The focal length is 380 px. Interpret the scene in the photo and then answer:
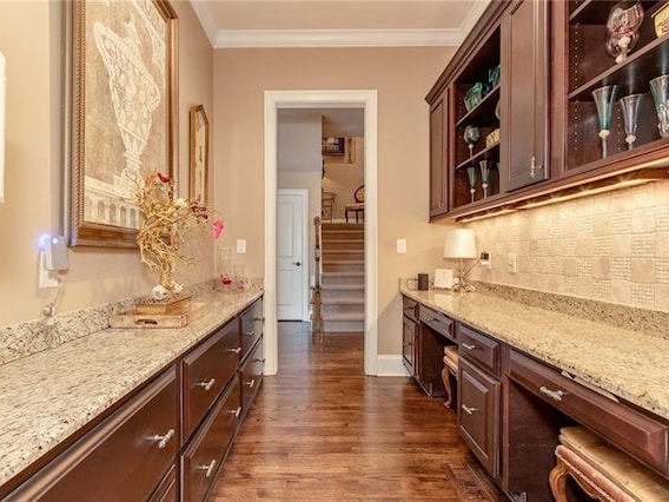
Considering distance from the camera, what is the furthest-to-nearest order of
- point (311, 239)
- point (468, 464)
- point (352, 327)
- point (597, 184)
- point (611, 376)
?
point (311, 239) > point (352, 327) > point (468, 464) > point (597, 184) > point (611, 376)

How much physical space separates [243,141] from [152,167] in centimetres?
149

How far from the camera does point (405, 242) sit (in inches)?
135

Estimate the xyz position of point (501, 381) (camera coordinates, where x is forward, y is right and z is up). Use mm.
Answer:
(1624, 712, -556)

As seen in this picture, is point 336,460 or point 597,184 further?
point 336,460

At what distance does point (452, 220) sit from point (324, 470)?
224 cm

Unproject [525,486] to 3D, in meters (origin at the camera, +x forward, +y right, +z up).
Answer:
(1.56, 0.79, -0.97)

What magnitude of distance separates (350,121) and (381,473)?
516cm

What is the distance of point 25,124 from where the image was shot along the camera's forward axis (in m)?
1.19

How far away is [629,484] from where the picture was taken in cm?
106

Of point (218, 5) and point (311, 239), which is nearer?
point (218, 5)

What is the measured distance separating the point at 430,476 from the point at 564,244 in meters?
1.39

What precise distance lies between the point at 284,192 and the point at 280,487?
5110mm

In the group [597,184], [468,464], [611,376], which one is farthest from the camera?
[468,464]

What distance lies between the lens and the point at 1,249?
1.09 metres

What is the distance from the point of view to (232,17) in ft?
10.2

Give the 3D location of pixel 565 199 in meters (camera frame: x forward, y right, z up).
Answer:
(1.95, 1.18, 0.26)

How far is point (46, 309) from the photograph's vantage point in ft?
4.05

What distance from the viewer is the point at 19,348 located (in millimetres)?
1115

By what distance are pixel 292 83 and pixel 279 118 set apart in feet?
7.09

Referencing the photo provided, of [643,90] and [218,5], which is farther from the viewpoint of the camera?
[218,5]

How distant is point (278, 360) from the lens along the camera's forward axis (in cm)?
391

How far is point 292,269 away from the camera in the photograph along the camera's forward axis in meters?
6.37
